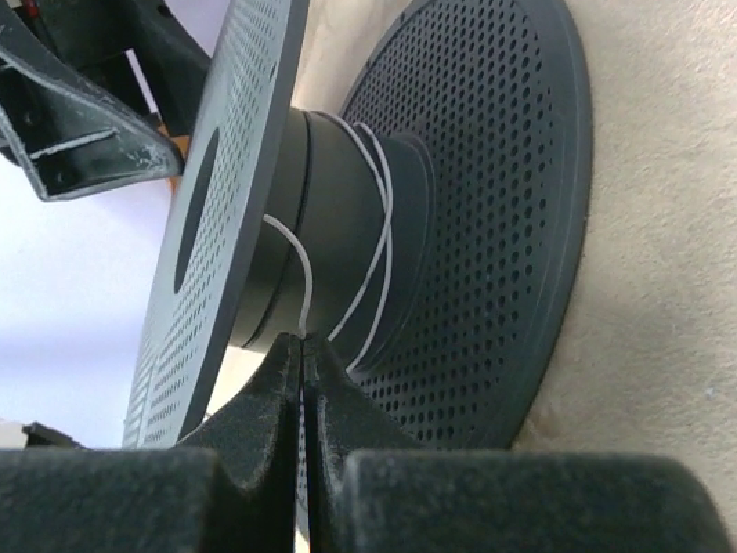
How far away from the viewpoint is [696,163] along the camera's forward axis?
0.341 ft

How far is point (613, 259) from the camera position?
11.6cm

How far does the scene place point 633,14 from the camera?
12.5 cm

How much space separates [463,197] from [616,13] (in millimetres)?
53

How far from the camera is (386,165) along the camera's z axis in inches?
7.22

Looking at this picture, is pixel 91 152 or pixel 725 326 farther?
pixel 91 152

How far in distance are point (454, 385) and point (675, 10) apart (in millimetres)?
88

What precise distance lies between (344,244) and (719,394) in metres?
0.10

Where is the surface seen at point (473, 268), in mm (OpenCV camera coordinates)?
(25, -2, 150)

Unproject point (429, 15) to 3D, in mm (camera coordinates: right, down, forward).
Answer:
(21, -90, 211)

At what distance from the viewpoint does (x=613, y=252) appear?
0.12 metres

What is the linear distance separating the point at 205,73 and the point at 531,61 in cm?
18.4

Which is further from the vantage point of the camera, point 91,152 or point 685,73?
point 91,152

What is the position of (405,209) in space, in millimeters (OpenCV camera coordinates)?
(11, -20, 180)

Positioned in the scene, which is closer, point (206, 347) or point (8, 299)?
point (206, 347)

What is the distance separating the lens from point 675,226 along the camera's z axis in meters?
0.10

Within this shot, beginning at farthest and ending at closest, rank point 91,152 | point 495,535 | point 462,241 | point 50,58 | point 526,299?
point 91,152
point 50,58
point 462,241
point 526,299
point 495,535

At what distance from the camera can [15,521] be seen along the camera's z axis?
0.099 feet

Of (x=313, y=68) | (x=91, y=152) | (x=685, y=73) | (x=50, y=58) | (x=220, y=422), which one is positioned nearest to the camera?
(x=220, y=422)

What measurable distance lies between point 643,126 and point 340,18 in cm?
24.6

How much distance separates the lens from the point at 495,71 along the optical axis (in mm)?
163

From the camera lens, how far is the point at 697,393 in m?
0.10

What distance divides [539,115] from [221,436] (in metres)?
0.10
